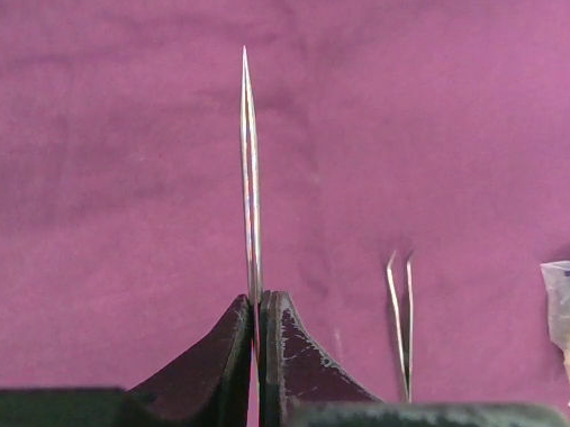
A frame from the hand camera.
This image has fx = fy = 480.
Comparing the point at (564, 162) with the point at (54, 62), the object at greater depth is the point at (564, 162).
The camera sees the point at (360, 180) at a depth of 21.8 cm.
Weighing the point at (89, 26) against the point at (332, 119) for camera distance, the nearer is the point at (89, 26).
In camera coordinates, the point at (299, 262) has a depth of 22.4 cm.
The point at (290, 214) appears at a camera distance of 21.5 cm.
